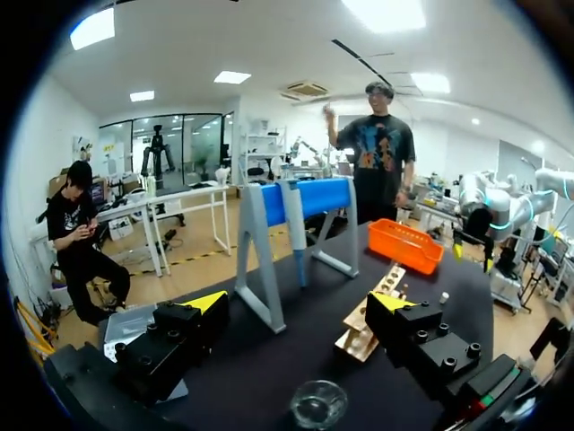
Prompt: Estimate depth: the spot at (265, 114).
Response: About 444.6 centimetres

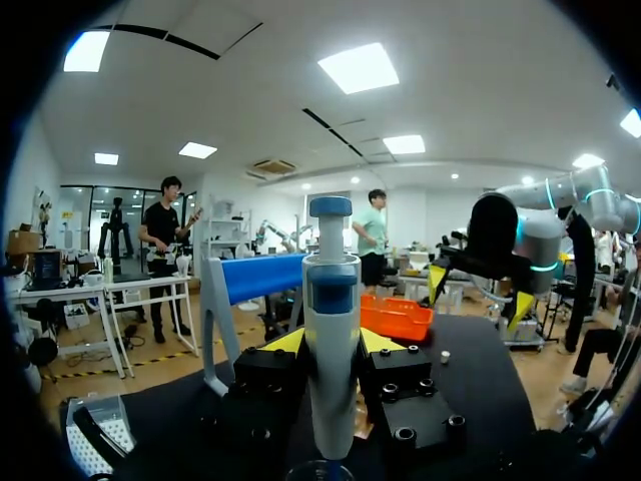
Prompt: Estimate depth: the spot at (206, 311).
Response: About 28.7 centimetres

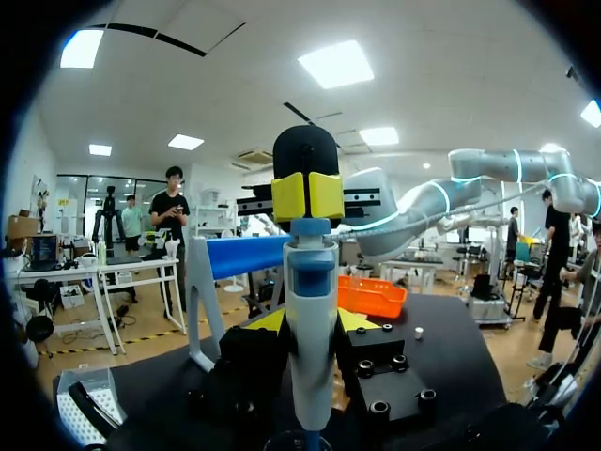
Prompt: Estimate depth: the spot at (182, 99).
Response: About 170.3 centimetres

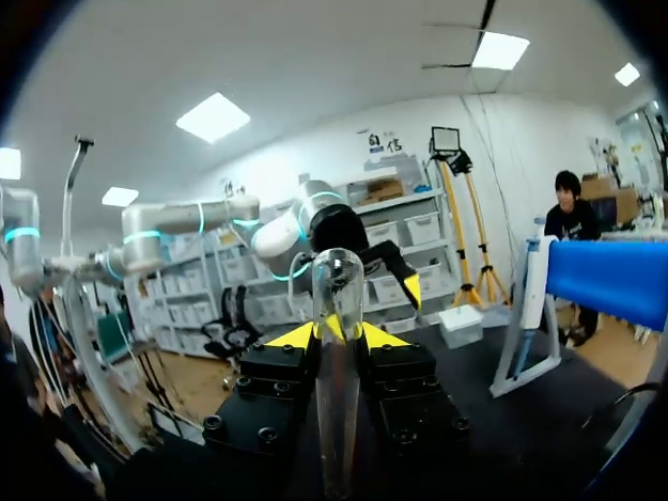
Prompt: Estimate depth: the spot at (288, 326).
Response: About 236.4 centimetres

